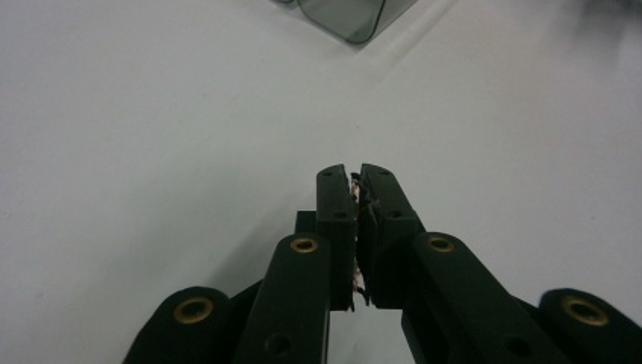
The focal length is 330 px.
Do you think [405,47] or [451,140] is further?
[405,47]

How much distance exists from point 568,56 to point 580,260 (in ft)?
0.613

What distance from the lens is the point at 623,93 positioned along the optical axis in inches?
9.89

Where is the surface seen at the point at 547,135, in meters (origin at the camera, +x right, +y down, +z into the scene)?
(0.146, -0.030, 0.210)

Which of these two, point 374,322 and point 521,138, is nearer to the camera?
point 374,322

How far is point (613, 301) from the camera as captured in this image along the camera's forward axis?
156 mm

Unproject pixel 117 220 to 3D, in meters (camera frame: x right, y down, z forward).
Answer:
(-0.084, 0.016, 0.134)

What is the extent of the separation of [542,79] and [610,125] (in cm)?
5.4

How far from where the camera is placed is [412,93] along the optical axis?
0.683ft

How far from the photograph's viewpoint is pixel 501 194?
0.584ft

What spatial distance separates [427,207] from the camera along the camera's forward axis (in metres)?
0.165

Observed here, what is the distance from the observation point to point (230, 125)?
170 millimetres

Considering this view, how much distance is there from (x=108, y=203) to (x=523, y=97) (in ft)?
0.837

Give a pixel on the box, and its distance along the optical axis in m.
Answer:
(352, 18), 0.208 m

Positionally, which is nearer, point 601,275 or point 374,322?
point 374,322

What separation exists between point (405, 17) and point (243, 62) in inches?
5.42

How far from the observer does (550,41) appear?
0.273 metres

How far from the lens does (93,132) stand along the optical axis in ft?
0.505
